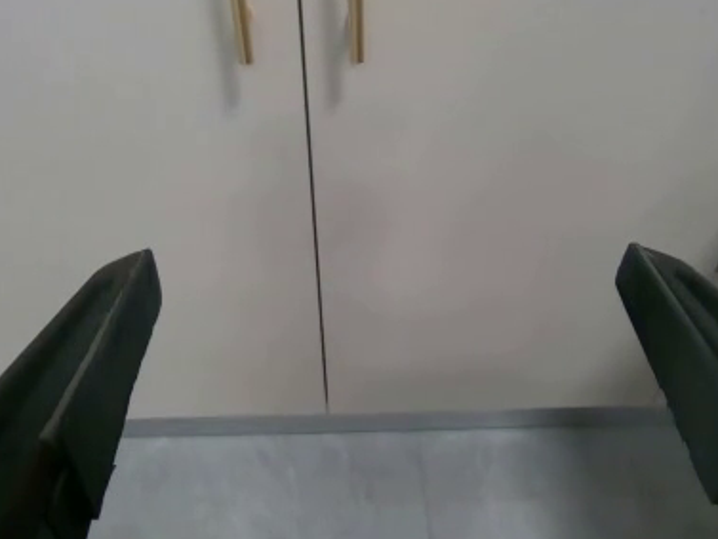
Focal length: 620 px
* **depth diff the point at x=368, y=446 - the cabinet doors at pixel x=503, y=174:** 31.4cm
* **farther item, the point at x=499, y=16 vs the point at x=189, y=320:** The point at x=189, y=320
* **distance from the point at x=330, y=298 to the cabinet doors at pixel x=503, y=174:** 21.7cm
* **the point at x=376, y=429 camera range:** 89.1cm
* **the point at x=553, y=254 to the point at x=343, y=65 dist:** 28.6cm
